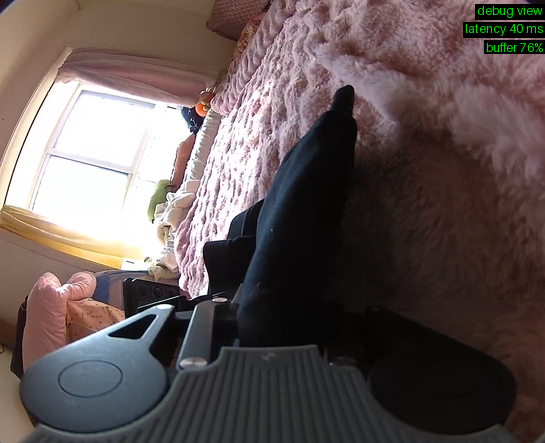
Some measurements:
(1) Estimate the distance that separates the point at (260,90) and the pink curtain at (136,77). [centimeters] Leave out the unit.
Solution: 159.3
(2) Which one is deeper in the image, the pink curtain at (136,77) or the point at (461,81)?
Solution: pink curtain at (136,77)
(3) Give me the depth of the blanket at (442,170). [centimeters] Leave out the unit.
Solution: 9.5
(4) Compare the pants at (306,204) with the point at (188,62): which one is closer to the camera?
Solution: pants at (306,204)
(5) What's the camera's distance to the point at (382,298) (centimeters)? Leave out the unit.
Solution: 11.7
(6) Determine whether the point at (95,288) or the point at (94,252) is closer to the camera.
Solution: point at (95,288)
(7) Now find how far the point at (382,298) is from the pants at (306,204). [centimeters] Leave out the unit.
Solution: 7.1
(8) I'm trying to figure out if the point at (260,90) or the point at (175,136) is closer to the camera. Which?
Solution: point at (260,90)
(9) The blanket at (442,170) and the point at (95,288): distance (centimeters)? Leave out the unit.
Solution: 163.3
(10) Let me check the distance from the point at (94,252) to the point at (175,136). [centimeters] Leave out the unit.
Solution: 148.6
